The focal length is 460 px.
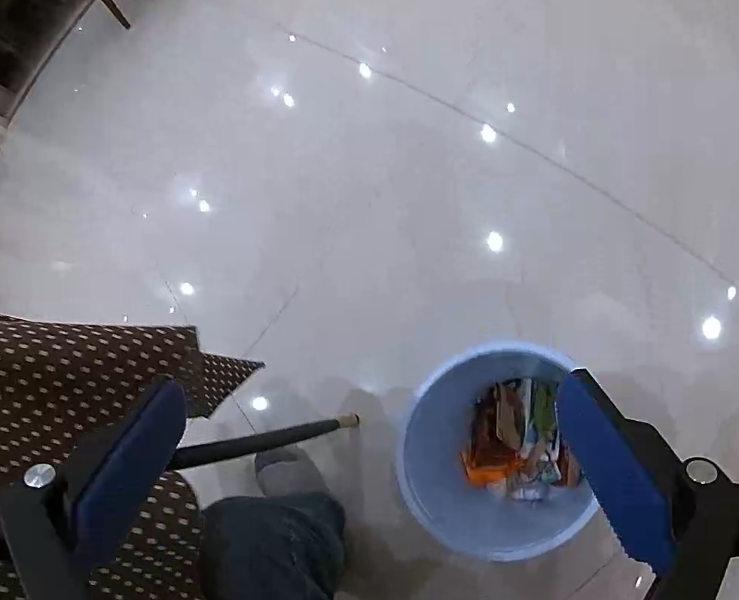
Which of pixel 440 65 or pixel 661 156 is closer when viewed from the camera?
pixel 661 156

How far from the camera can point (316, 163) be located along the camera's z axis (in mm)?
1094

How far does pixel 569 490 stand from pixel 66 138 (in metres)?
2.743

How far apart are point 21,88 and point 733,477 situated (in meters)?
5.371

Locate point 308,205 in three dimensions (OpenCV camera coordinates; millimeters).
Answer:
(-143, -219, 1070)

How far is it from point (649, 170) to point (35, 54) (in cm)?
528.7

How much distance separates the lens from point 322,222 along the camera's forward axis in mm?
1034

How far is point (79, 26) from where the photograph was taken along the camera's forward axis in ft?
9.745

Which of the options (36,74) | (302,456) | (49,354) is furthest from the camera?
(36,74)

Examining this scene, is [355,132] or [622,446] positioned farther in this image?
[355,132]

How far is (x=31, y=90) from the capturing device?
10.271 ft

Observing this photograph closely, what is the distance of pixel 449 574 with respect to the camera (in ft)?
2.328

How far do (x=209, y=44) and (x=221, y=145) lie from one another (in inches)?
24.99

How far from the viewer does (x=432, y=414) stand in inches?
22.54

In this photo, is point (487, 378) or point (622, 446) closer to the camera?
point (622, 446)

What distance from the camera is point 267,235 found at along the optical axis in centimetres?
110.7

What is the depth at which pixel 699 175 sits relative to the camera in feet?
2.189

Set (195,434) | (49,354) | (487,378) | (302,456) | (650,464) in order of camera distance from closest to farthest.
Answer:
(650,464) → (49,354) → (487,378) → (302,456) → (195,434)

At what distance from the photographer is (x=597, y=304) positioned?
2.358ft

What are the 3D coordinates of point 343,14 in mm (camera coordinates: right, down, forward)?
(-82, -863, 1225)

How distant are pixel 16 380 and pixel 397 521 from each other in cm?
70.0

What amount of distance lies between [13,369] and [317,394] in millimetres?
710

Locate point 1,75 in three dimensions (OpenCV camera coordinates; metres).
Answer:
(-4.100, -2.317, 3.466)
